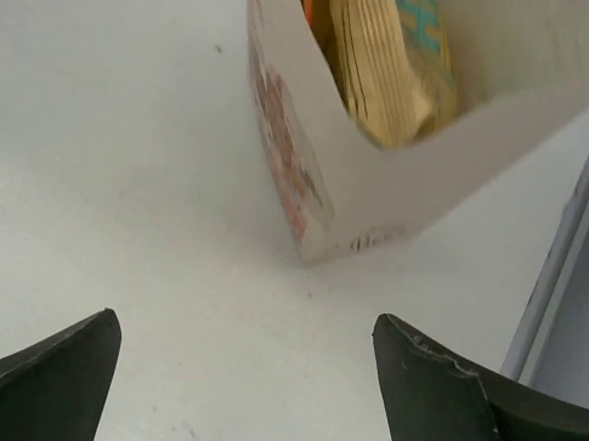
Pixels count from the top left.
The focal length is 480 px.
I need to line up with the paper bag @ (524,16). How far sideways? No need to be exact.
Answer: right 14 cm
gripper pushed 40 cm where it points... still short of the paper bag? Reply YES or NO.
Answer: NO
